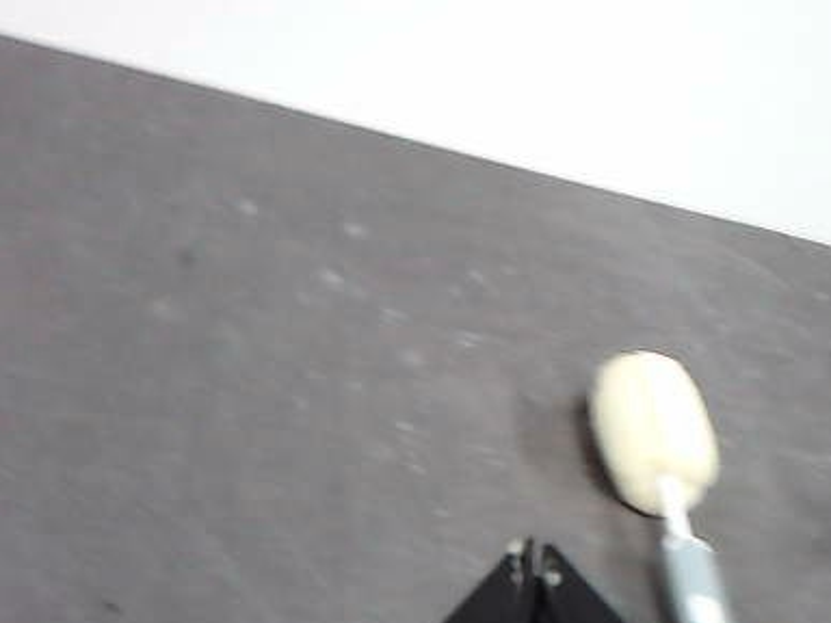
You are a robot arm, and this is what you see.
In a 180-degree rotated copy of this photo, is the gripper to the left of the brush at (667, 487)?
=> no
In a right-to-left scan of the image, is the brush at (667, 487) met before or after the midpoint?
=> before
